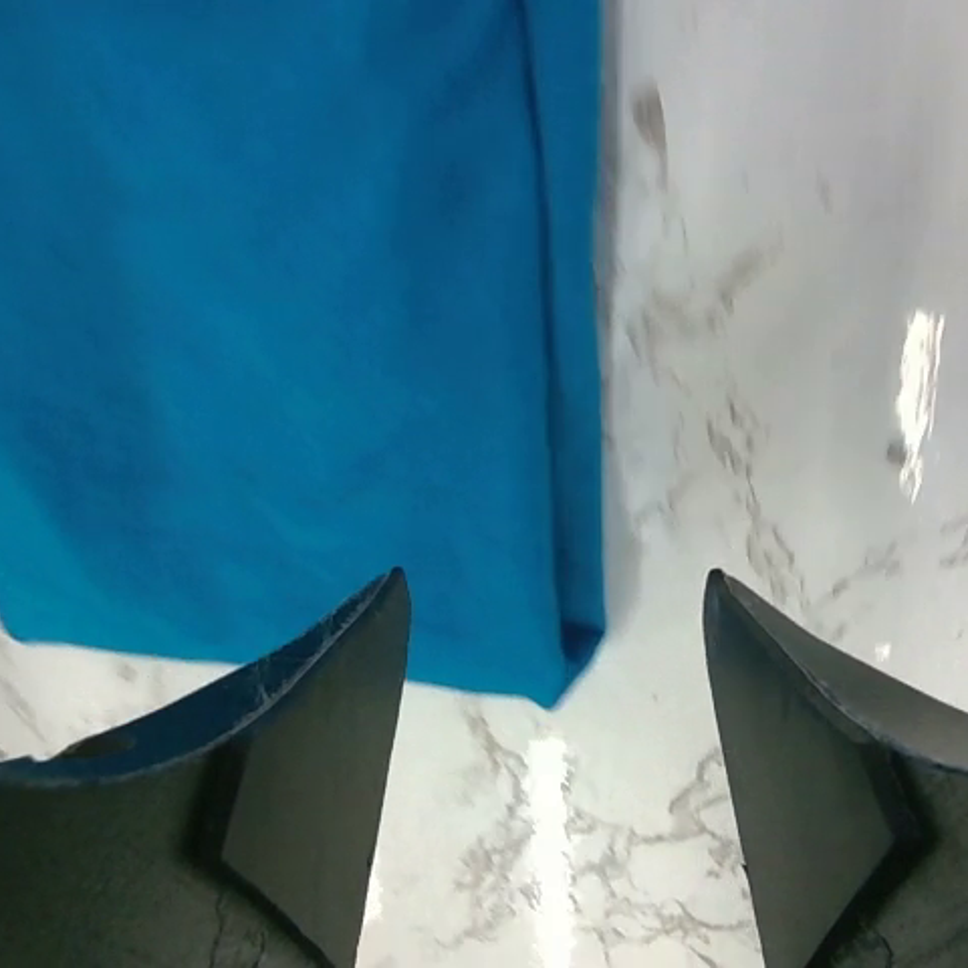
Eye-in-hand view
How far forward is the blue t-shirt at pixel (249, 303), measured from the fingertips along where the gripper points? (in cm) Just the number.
9.5
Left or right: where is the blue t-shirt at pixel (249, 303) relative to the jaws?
left
